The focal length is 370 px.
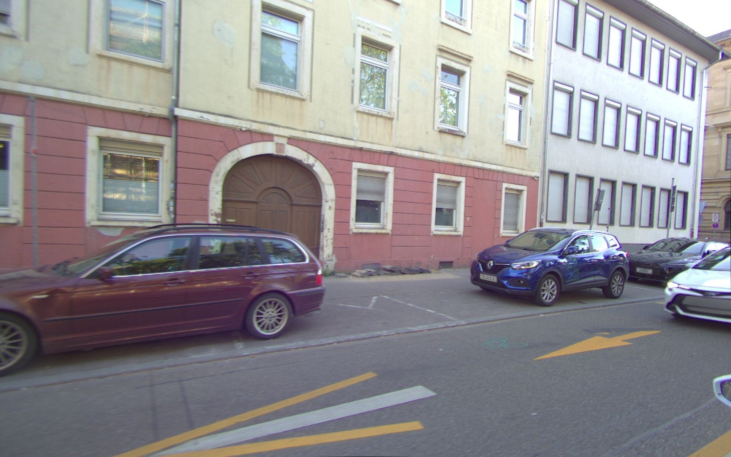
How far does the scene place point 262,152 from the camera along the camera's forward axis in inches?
364

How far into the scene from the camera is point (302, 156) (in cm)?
959

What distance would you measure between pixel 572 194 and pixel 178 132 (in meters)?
15.2

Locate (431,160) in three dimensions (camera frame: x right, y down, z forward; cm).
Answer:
(200, -217, 1192)

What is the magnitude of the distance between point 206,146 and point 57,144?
264cm

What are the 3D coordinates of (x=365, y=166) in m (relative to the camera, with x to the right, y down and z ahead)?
(-0.08, -1.75, 10.67)

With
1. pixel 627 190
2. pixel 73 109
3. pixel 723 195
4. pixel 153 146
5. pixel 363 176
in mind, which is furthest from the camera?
pixel 723 195

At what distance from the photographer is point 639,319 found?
681cm

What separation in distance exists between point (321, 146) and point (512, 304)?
5915 millimetres

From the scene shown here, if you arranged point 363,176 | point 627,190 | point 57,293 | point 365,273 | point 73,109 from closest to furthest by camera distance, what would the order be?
point 57,293 → point 73,109 → point 365,273 → point 363,176 → point 627,190

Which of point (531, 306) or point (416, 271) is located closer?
point (531, 306)

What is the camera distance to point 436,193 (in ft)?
40.8

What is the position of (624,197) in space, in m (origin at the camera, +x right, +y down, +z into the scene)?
(12.64, -1.63, 18.52)

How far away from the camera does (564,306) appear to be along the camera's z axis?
794 cm

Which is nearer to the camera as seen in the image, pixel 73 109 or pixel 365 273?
pixel 73 109

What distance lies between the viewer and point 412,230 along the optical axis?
1172 cm

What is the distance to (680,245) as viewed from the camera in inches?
544

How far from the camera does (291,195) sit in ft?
32.0

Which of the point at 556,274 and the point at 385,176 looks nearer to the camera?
the point at 556,274

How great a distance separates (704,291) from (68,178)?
12.1m

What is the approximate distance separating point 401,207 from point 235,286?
7295 millimetres

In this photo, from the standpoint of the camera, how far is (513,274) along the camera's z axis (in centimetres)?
791

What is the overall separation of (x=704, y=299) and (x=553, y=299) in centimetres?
258
